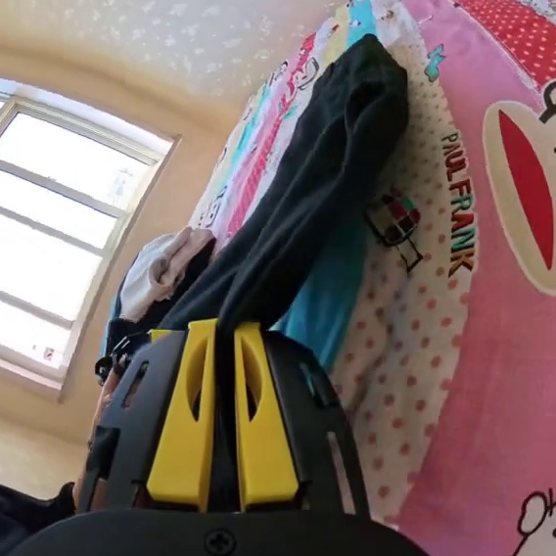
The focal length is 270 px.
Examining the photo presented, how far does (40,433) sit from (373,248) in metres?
2.044

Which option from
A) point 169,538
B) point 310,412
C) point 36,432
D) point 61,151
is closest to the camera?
point 169,538

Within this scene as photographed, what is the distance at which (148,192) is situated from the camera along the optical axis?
163.2cm

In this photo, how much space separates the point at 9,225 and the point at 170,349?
7.077ft

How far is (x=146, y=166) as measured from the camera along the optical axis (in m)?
1.861

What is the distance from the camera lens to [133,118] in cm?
162.6

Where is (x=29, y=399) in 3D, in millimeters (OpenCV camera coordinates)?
(-1528, 704, 1106)

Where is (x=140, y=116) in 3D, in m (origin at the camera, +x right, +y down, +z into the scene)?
(-0.898, -1.203, 1.649)

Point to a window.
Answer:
(23, 224)

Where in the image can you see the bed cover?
[532, 361]

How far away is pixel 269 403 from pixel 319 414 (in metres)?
0.015

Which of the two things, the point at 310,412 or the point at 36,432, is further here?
the point at 36,432

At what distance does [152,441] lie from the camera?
57 mm

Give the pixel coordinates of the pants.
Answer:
[312, 185]

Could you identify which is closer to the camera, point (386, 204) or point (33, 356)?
point (386, 204)

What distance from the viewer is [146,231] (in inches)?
63.17

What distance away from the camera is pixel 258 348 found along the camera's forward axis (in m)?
0.098

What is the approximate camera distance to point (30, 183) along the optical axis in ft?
4.537

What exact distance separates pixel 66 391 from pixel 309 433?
74.11 inches

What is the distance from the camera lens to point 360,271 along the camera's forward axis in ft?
0.990
